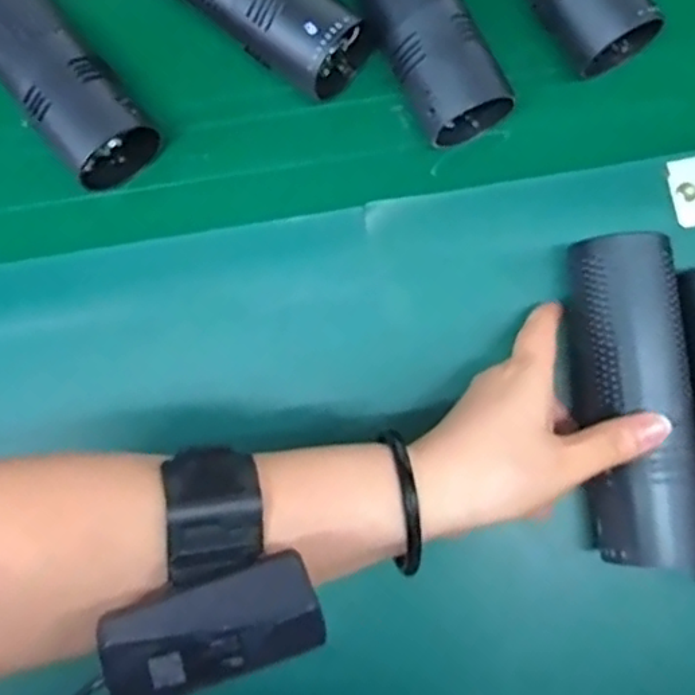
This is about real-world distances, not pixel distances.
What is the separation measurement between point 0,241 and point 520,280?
327mm

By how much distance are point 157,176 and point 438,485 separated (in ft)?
0.897

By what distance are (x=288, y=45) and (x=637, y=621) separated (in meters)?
0.370

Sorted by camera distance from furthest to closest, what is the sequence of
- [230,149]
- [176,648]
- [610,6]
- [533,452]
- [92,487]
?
[230,149] → [610,6] → [533,452] → [92,487] → [176,648]

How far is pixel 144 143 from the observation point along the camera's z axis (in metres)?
0.467

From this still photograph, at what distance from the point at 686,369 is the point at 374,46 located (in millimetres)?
259

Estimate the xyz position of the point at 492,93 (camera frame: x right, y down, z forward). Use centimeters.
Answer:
(7.9, -13.8, 40.7)

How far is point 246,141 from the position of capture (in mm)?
477

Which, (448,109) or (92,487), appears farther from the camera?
(448,109)

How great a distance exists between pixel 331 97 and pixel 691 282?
239mm

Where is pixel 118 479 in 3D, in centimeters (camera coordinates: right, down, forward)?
(-8.4, 4.7, 30.0)

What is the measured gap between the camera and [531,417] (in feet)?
1.147

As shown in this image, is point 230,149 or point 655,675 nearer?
point 655,675

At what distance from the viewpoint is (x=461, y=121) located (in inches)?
17.36

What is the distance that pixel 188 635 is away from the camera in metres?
0.266

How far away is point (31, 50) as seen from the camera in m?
0.444

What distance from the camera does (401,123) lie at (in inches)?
18.65

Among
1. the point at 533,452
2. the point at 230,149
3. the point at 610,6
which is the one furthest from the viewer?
the point at 230,149

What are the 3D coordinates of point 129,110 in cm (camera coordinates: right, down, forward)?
(-12.3, -13.5, 43.9)

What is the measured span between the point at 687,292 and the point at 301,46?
246 millimetres

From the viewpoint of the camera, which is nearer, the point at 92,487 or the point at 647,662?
the point at 92,487

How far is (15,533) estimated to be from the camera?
28.4 centimetres

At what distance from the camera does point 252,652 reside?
0.875 feet
